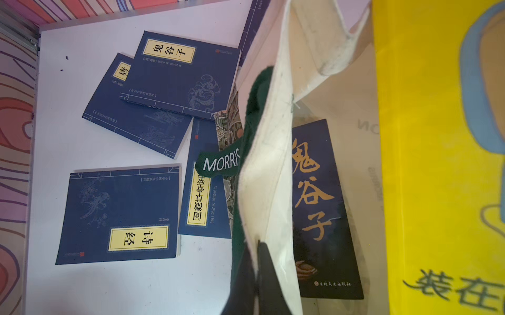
Input: Rejecting the object shown higher in the frame, which of the yellow cartoon book at 440,41 or the dark book at 325,257 would be chosen?
Output: the dark book
Input: Rotating the picture 90 degrees counterclockwise, which would sit farther left, the dark book at 325,257 or the yellow cartoon book at 440,41?
Output: the yellow cartoon book
Input: Sorting objects by depth in ascending order, with depth measured from the camera, which comes last, the yellow cartoon book at 440,41 or the dark book at 325,257?
Output: the dark book
Input: Turning the photo upside down by spinning it 180 degrees, on which side would the cover at 121,210 appear, left or right?
Output: right
Input: If you ran a tape measure from the lens to each object, which of the yellow cartoon book at 440,41 or the dark book at 325,257 would give the larger reading?
Output: the dark book
Input: If you were aiming the camera, would you swing it right or left to put the yellow cartoon book at 440,41 dead centre?
Output: right
